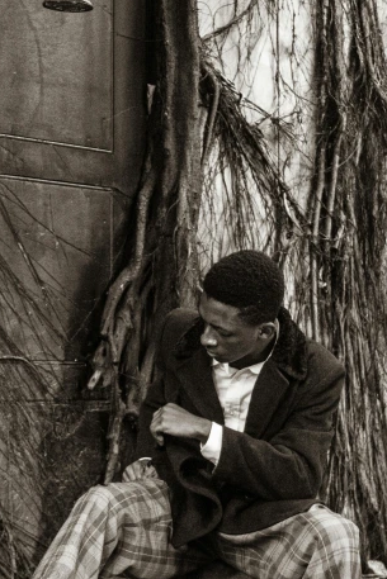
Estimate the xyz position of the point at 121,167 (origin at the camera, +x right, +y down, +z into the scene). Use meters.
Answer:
(-0.32, -0.54, 5.40)

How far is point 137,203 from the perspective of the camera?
5350 millimetres

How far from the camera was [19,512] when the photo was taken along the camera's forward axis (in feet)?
16.1

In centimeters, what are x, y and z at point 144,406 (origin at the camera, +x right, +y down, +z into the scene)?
(-17, 40, 418)

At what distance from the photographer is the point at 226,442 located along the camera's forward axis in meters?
3.69

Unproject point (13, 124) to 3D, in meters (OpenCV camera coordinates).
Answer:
(-0.75, -0.68, 5.02)

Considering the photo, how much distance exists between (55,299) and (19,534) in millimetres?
988

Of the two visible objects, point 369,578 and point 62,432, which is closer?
point 62,432

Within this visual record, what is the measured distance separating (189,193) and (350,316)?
1.22 meters

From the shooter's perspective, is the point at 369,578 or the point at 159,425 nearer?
the point at 159,425

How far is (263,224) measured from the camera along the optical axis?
5860mm

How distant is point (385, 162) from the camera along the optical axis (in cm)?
630

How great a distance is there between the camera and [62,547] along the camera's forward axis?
11.6 ft

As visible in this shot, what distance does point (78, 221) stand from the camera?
17.2ft

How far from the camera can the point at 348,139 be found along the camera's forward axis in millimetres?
6144

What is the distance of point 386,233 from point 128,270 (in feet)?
5.45

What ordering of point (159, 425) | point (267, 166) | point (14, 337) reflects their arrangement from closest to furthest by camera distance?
point (159, 425) → point (14, 337) → point (267, 166)

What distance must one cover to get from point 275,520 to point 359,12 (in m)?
3.32

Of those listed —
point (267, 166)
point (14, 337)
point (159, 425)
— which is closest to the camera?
point (159, 425)

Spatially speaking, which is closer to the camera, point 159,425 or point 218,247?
point 159,425

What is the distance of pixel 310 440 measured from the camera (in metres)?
3.85

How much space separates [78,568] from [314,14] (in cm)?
357

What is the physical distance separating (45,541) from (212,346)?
1.52m
